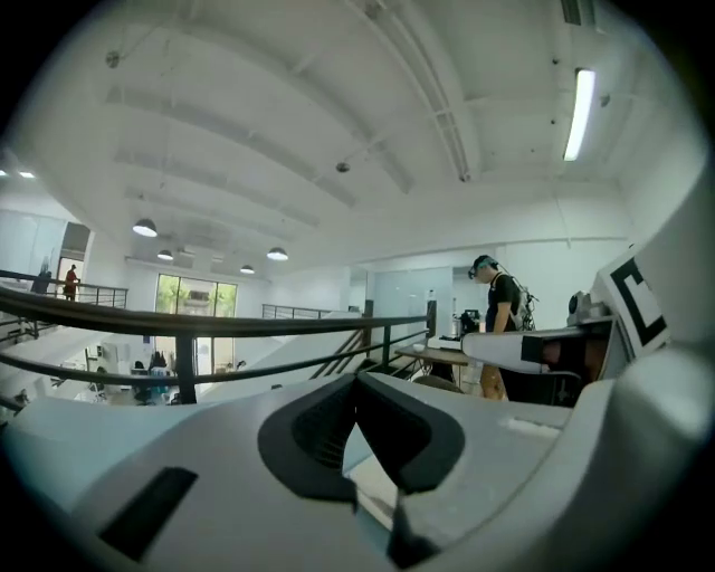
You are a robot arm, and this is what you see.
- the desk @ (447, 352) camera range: 1.33m
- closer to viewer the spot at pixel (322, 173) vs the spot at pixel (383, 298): the spot at pixel (322, 173)
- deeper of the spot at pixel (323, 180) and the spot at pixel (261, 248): the spot at pixel (261, 248)
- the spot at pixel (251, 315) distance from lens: 5.95m
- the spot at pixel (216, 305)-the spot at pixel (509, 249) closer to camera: the spot at pixel (509, 249)
